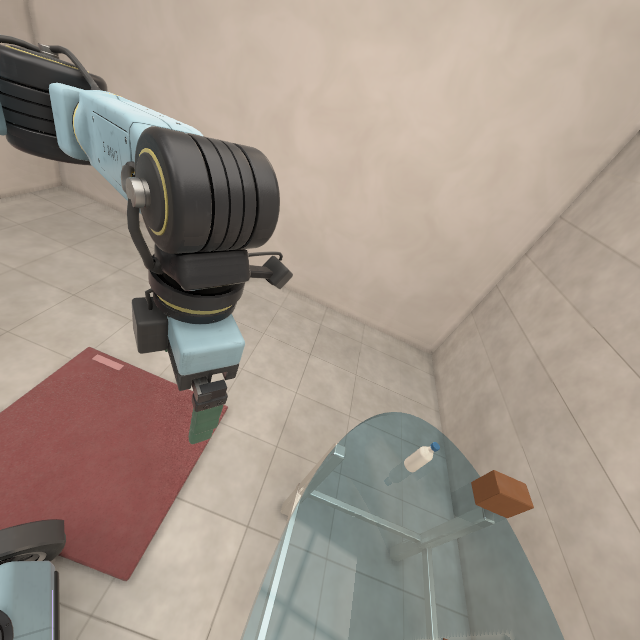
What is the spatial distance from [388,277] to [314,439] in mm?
1481

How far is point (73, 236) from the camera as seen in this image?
2267mm

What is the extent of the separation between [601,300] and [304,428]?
1.73 m

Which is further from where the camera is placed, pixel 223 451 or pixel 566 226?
pixel 566 226

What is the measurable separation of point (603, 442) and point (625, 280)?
773 millimetres

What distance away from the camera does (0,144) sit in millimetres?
2131

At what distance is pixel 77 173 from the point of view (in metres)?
2.59

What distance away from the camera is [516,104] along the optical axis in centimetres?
170.7

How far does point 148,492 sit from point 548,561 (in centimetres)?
169.9

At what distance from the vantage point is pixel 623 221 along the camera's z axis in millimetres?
1503

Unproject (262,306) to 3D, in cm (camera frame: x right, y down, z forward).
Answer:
(-49.8, -11.7, 248.4)

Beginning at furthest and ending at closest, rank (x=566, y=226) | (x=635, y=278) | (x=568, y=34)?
(x=566, y=226)
(x=568, y=34)
(x=635, y=278)

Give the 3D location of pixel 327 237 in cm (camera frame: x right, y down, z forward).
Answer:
(6.3, -69.8, 242.6)

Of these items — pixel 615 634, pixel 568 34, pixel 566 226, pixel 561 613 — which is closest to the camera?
pixel 615 634

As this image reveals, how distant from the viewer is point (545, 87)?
64.60 inches

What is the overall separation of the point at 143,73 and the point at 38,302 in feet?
5.67

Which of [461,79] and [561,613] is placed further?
[461,79]

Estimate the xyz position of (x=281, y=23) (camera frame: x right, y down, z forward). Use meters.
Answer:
(-0.232, -1.786, 1.728)

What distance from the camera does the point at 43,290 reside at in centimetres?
182.4

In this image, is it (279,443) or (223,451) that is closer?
(223,451)

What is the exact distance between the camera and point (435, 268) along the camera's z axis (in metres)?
2.38

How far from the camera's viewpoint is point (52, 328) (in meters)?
1.67

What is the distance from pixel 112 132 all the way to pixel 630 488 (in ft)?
5.49
